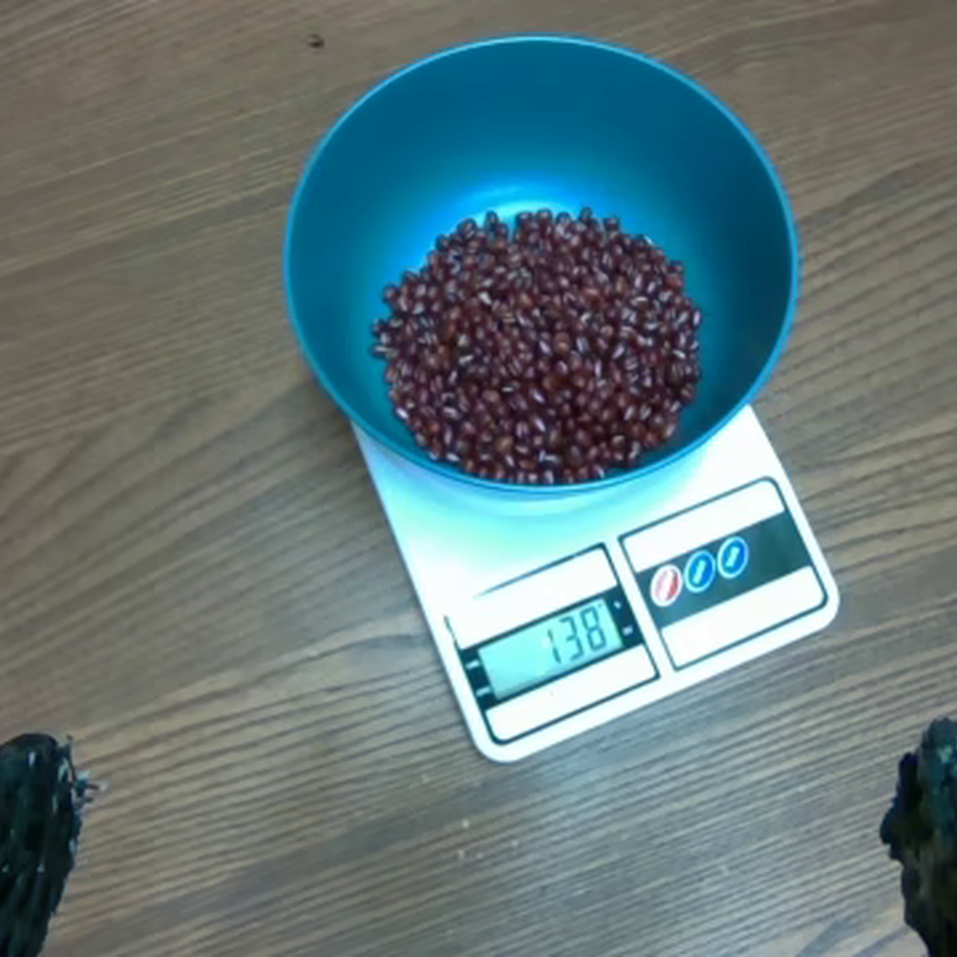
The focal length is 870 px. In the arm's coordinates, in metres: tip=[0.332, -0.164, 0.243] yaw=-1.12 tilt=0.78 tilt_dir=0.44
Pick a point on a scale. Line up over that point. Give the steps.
Scale: at (434, 543)
Going straight down, the gripper lands at: (485, 773)
Gap right in the picture ≈ -0.021 m
Gap up in the picture ≈ 0.085 m
Picture right, in the arm's axes = (cos(yaw), sin(yaw)) = (cos(-1.12), sin(-1.12)) = (0.436, -0.900)
Picture up, in the arm's axes = (-sin(yaw), cos(yaw)) = (0.900, 0.436)
Move = gap right * picture right + gap up * picture up = -0.021 * (0.436, -0.900) + 0.085 * (0.900, 0.436) = (0.067, 0.056) m
Goal = tip + move = (0.332, -0.164) + (0.067, 0.056) = (0.399, -0.108) m
Distance to move = sqrt(0.067^2 + 0.056^2) = 0.087 m
Already lined up (within 0.02 m)? 0.087 >= 0.02, so no
